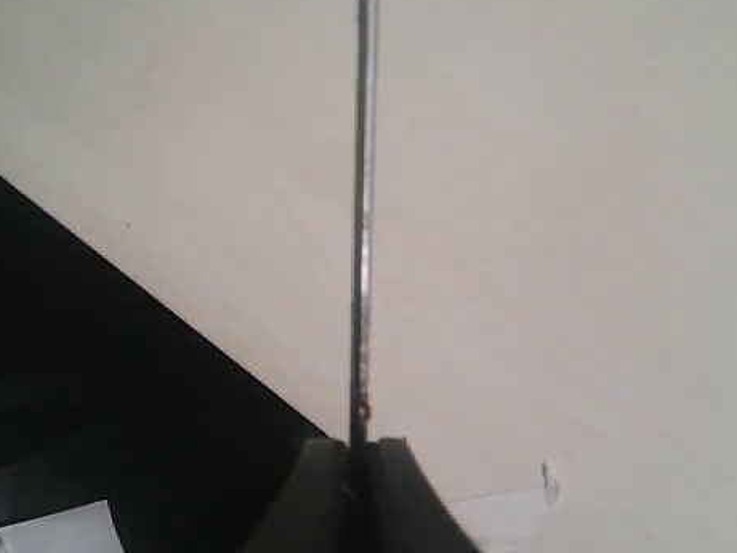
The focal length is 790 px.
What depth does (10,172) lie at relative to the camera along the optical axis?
0.963 ft

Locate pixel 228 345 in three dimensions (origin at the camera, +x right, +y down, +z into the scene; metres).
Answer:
(-0.051, 0.025, 0.283)

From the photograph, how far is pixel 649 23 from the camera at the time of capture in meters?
0.224

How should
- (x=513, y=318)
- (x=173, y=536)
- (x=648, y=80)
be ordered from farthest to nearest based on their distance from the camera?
(x=173, y=536), (x=513, y=318), (x=648, y=80)

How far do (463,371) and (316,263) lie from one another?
0.061 m

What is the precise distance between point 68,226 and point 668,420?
0.714ft

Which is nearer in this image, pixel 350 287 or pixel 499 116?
pixel 499 116

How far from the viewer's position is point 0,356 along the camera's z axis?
32.1 cm

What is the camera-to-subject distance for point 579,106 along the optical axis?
23.3 cm

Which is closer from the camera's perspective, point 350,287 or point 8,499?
point 350,287

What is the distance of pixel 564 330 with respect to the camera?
0.815 ft

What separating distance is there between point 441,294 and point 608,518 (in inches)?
3.53

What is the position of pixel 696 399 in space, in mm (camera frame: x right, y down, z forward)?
(98, 37, 242)

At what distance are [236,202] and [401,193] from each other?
0.059 metres

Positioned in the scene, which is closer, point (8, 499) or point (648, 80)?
point (648, 80)

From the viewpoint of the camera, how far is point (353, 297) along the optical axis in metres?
0.266

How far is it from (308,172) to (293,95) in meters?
0.025

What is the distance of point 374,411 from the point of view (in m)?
0.272

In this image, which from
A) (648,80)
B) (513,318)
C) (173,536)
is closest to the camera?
(648,80)

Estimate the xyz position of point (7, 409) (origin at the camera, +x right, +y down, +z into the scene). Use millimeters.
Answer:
(-157, 58, 342)

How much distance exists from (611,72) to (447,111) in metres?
0.048

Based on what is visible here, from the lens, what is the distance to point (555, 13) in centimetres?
23.0

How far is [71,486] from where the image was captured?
40.5cm
